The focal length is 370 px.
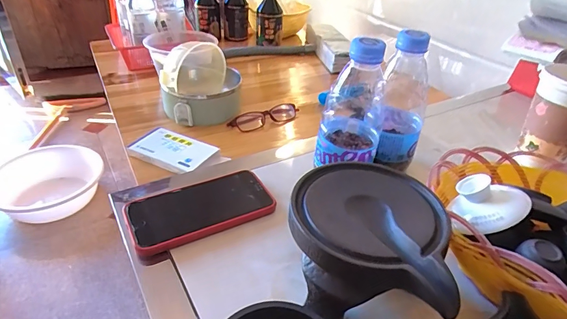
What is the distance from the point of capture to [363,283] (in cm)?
24.9

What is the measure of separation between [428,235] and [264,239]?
0.149 m

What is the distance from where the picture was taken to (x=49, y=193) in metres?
1.398

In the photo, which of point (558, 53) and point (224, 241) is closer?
point (224, 241)

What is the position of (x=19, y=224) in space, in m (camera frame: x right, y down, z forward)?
(-0.839, 0.207, 1.168)

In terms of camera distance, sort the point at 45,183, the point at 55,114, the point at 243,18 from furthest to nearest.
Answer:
1. the point at 55,114
2. the point at 45,183
3. the point at 243,18

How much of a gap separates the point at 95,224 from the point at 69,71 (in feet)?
5.007

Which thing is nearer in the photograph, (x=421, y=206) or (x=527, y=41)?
(x=421, y=206)

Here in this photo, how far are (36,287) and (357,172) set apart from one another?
1.063m

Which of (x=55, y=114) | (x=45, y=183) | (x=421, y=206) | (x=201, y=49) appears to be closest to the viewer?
(x=421, y=206)

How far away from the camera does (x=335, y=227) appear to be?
0.844ft

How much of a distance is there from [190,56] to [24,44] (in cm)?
218.7

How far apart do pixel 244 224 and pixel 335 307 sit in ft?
0.416

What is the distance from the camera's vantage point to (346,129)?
0.426 metres

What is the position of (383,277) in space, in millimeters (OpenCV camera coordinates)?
(65, 77, 241)

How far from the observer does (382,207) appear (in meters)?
0.283

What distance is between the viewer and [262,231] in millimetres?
353

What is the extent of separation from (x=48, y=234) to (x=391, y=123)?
1160 millimetres

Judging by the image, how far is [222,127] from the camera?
0.654 metres

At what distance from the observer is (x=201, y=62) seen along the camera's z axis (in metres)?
0.741

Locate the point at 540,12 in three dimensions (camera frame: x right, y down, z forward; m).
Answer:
(0.415, -0.237, 0.596)

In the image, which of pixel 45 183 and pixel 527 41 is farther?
pixel 45 183

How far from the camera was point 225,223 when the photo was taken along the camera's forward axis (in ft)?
1.143
